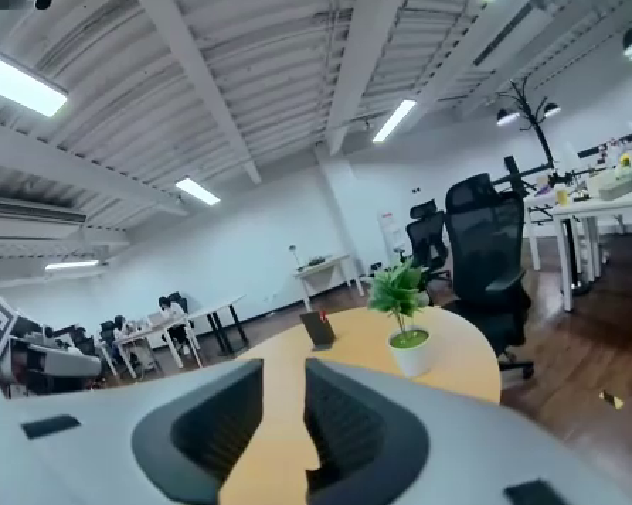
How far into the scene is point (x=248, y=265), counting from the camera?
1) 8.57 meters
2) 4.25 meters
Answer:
2) 4.25 meters
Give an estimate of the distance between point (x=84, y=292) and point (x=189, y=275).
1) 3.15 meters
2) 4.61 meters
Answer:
1) 3.15 meters
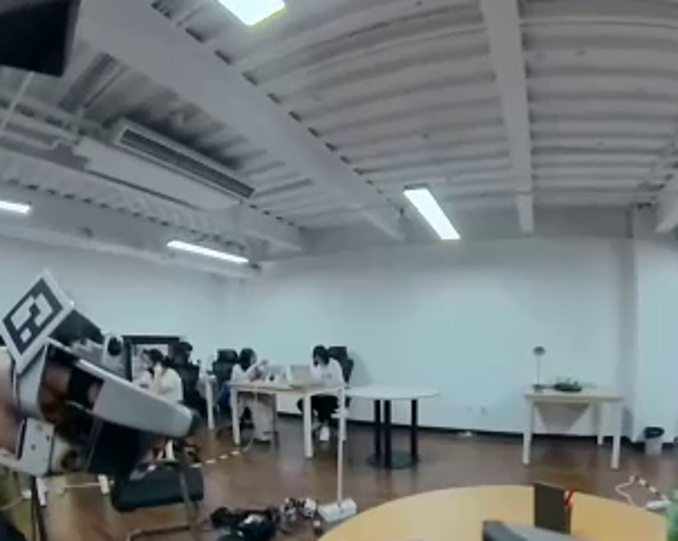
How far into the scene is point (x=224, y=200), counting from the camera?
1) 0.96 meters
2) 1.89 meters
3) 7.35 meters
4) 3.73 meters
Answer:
4) 3.73 meters
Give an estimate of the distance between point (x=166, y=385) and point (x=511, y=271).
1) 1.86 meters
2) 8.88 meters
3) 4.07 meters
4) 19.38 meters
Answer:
3) 4.07 meters
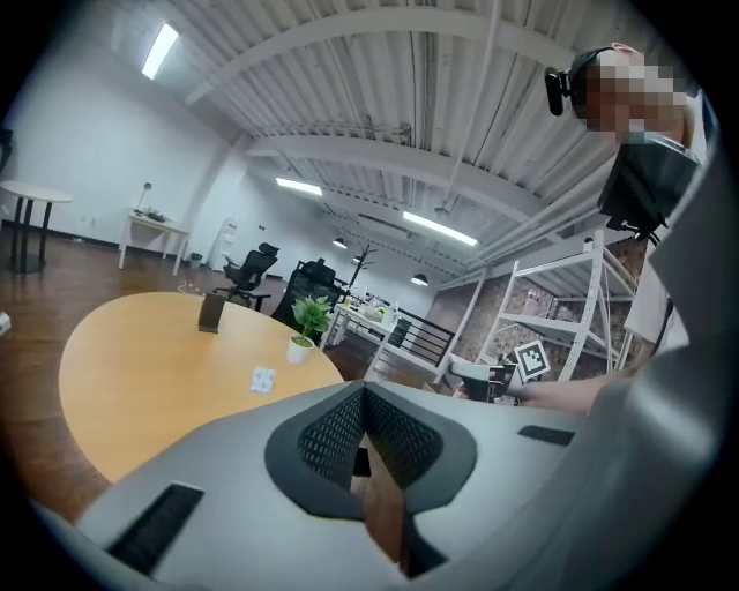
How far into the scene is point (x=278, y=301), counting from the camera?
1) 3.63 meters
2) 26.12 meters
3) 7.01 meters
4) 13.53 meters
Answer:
1) 3.63 meters
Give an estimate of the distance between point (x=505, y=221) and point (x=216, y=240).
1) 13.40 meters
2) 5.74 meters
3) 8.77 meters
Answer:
2) 5.74 meters
